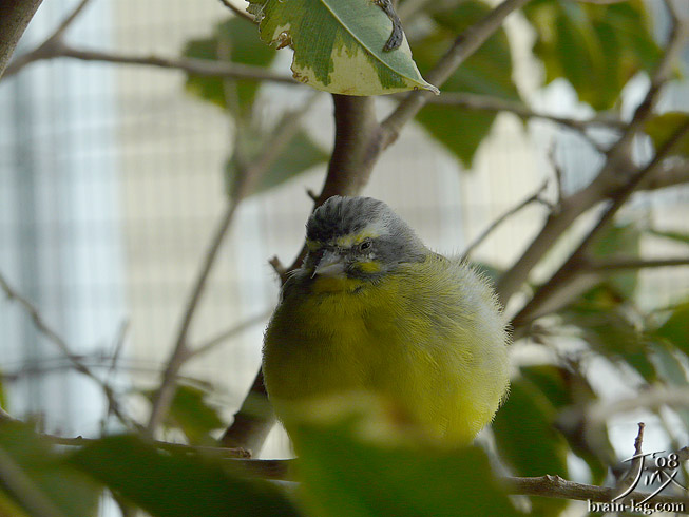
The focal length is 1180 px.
Q1. camera to the tree branch at pixel (209, 261) distance pls
(in inches) Leave out the unit.
A1. 14.9

Q2. what is distance of the green leaf at pixel (574, 399) to the camera
(in inches) Leave out the unit.
A2. 13.8

